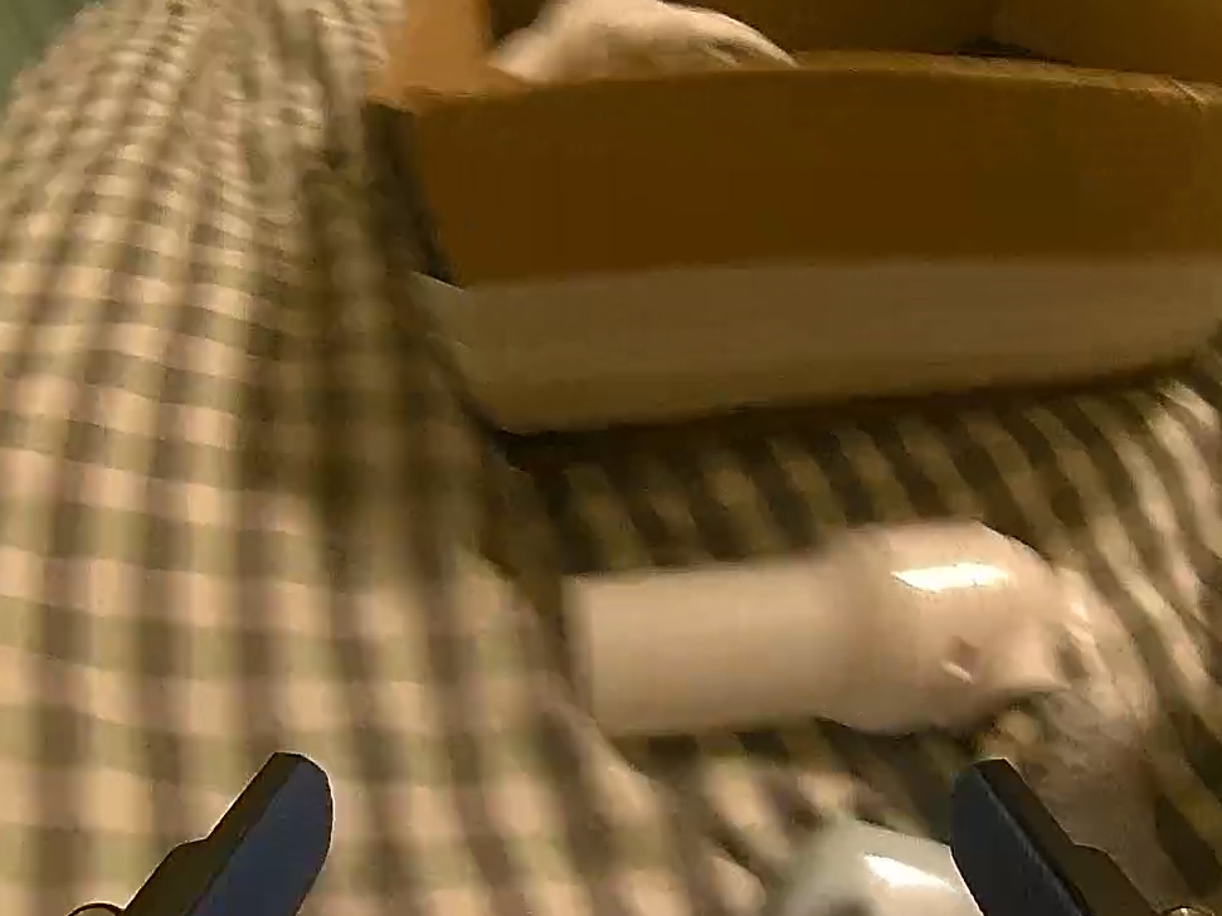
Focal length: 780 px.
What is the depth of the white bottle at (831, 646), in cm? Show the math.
Physical size ≈ 3.5 cm
Edge pixels: (823, 548), (838, 723)
Apparent size = √((838 - 823)² + (723 - 548)²) = 176 px
Distance = focal length × physical size / apparent size = 780 × 3.5 / 176 = 15.5 cm
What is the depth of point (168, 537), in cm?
12.3
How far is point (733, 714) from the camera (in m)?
0.143
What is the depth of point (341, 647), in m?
0.135
